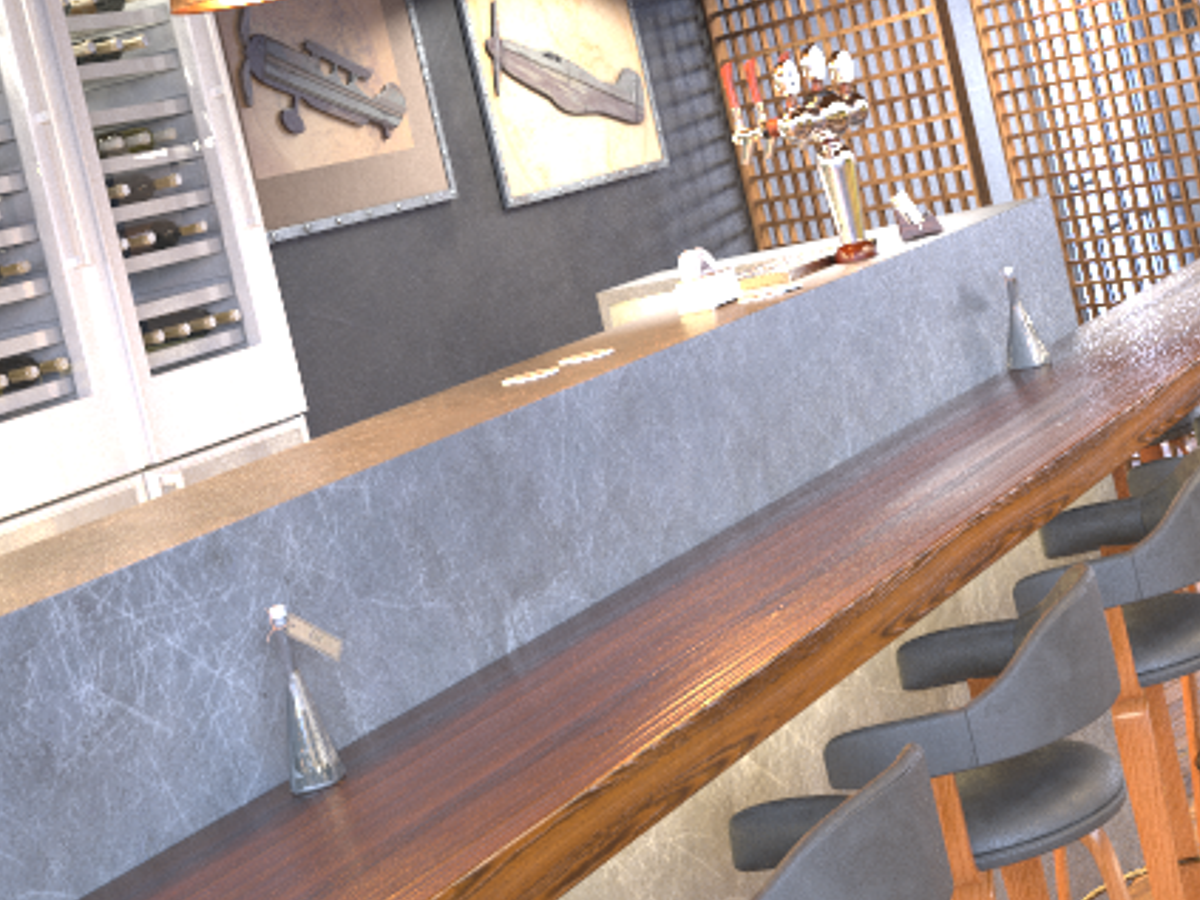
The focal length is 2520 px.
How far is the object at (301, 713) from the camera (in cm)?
283.9
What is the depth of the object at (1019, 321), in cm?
505.9
